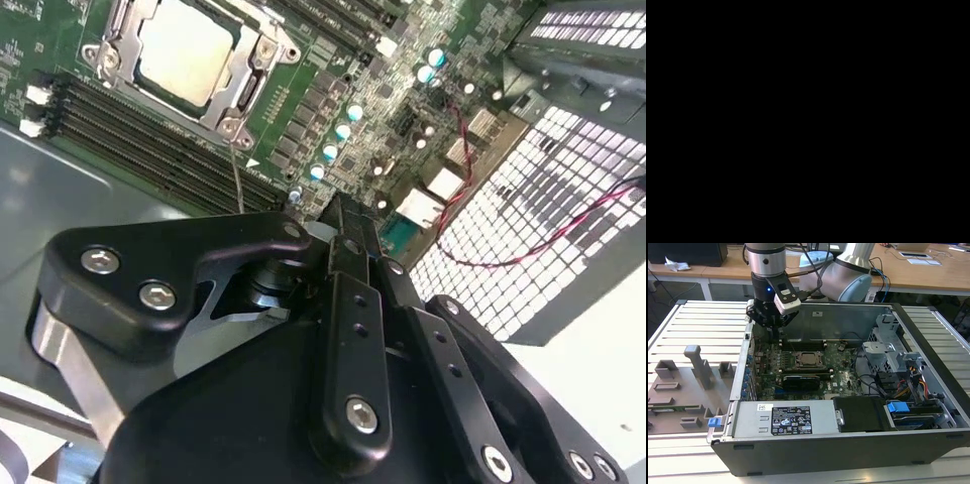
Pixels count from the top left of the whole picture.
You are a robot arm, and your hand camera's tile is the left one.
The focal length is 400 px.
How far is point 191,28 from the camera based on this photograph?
0.20 m

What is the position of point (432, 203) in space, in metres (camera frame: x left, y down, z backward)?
(-0.061, -0.020, -0.220)

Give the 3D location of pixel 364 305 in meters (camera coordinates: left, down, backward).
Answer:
(-0.010, 0.015, -0.092)

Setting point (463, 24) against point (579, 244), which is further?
point (463, 24)

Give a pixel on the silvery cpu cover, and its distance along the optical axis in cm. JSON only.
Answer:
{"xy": [119, 28], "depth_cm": 20.3}

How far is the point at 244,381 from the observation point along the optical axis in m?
0.07

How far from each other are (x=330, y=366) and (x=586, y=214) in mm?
113

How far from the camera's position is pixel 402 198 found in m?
0.22

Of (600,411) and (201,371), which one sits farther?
(600,411)

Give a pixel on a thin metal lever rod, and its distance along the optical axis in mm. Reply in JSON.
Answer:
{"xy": [237, 176], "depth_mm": 244}

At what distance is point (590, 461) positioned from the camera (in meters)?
0.08

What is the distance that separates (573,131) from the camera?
0.16m

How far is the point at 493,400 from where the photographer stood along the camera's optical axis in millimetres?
97

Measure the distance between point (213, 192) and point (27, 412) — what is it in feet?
0.49

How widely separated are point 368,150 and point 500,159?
0.240 feet

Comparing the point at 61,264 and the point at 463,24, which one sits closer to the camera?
the point at 61,264

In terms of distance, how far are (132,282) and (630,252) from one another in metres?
0.13

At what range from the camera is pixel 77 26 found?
20.8 centimetres

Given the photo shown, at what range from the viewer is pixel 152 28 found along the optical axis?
201 millimetres
